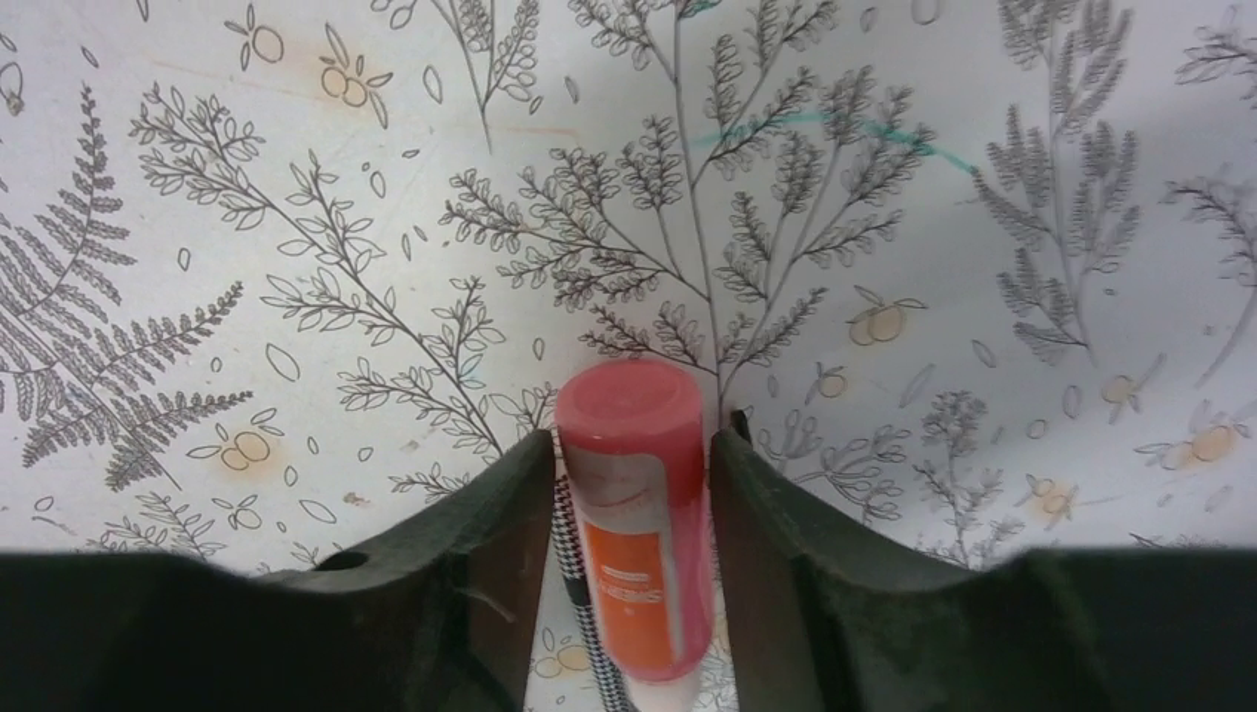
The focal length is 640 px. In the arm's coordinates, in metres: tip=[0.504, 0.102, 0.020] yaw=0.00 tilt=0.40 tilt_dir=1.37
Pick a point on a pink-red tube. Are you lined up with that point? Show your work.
Pink-red tube: pixel (638, 505)
Going straight down, the gripper lands at: (631, 442)
Error right in the picture ≈ 0.000 m
Error up in the picture ≈ -0.004 m
Picture right, in the arm's axes = (cos(yaw), sin(yaw)) = (cos(0.00), sin(0.00)) = (1.000, 0.000)
Picture up, in the arm's axes = (-sin(yaw), cos(yaw)) = (0.000, 1.000)
Move = error right · picture right + error up · picture up = 0.000 · (1.000, 0.000) + (-0.004) · (0.000, 1.000) = (0.000, -0.004) m
Goal = tip + move = (0.504, 0.102) + (0.000, -0.004) = (0.504, 0.098) m
Distance to move = √(0.000² + (-0.004)²) = 0.004 m
Lined up (within 0.02 m)? 0.004 < 0.02, so yes
